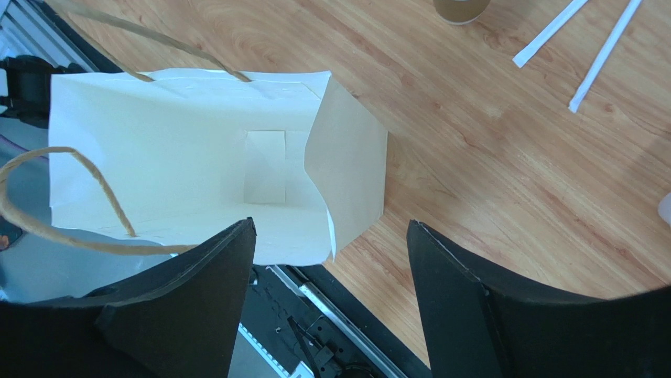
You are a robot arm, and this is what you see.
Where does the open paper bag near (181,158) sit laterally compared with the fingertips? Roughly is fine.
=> left 16 cm
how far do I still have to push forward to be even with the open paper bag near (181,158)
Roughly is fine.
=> approximately 17 cm
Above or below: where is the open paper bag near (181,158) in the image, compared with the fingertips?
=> above
